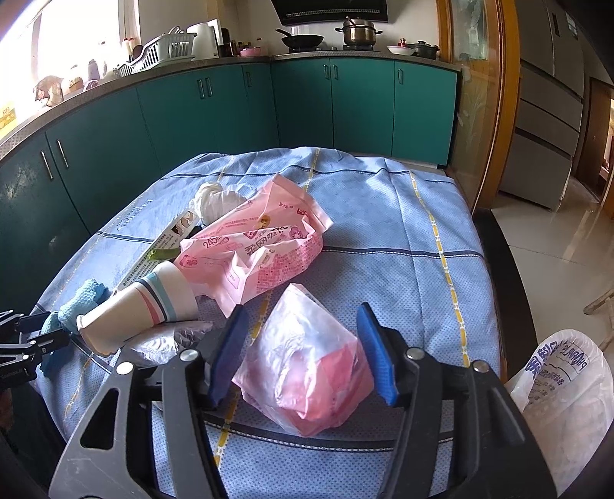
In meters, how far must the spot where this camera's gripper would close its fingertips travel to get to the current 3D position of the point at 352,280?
0.076

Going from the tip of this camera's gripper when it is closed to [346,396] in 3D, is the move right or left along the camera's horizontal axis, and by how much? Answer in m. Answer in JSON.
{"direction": "right", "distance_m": 0.017}

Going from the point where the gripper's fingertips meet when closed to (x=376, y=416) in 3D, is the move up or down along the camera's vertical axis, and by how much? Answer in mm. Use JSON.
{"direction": "down", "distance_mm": 66}

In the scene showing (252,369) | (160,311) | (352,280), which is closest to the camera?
(252,369)

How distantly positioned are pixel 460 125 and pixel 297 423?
1678mm

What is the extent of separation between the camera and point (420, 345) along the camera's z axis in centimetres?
14.4

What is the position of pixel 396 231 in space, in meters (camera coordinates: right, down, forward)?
(0.098, -0.019, 0.236)

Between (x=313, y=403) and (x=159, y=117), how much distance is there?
981 mm

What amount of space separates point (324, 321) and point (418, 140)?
168.2 centimetres

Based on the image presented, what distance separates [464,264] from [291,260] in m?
0.169

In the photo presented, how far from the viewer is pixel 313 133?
5.192ft

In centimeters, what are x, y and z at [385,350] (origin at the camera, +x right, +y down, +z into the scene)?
(3.0, 3.7, 7.8)

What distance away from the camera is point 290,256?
177 millimetres

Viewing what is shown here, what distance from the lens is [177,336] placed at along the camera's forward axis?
0.119 m

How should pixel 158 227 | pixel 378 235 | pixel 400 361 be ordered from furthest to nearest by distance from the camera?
pixel 158 227, pixel 378 235, pixel 400 361

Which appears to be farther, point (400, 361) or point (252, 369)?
point (252, 369)

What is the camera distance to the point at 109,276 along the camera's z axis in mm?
216

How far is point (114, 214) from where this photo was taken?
0.596m

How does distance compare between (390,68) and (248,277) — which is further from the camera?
(390,68)

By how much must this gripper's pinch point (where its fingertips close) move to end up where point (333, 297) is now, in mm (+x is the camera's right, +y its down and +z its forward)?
(22, 2, 53)

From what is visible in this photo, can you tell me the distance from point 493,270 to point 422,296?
924 millimetres

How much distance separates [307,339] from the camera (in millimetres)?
97

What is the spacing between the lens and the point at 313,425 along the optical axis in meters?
0.082

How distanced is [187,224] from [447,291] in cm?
26.4

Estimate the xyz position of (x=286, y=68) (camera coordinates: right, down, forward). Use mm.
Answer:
(-122, -1246, 1286)

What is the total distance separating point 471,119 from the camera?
93.3cm

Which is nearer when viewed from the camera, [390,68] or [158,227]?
[158,227]
